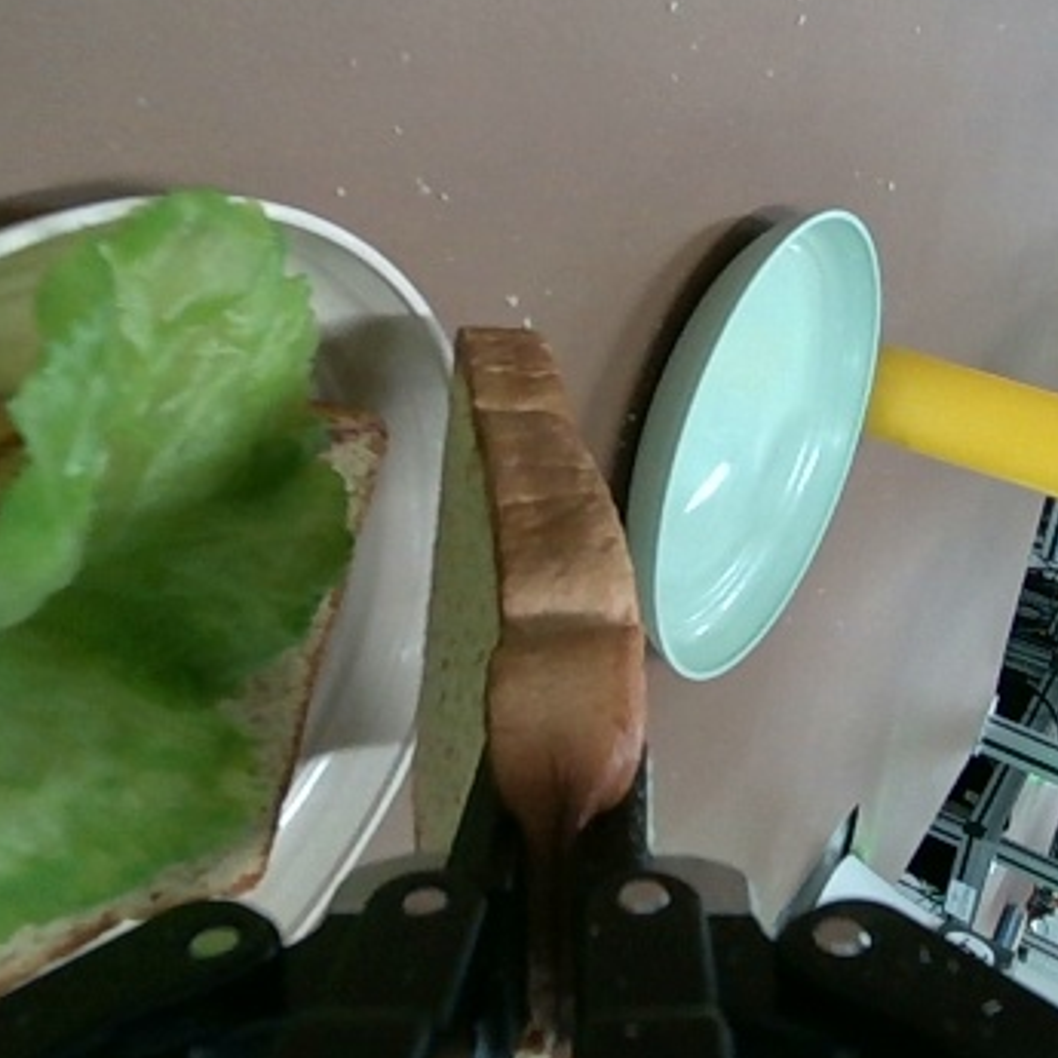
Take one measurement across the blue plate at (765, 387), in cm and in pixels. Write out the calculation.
Actual size ≈ 19.3 cm
Edges: (673, 665), (825, 212)
Size in pixels = √((825 − 673)² + (665 − 212)²) = 478 px
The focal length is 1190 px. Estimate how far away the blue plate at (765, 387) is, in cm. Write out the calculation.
Distance = focal length × actual size ÷ size in pixels = 1190 × 19.3 ÷ 478 = 48.0 cm
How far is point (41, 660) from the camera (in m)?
0.188
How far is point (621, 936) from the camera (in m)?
0.110
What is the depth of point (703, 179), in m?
0.429
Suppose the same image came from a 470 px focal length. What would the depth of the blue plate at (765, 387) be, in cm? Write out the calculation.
Distance = focal length × actual size ÷ size in pixels = 470 × 19.3 ÷ 478 = 19.0 cm
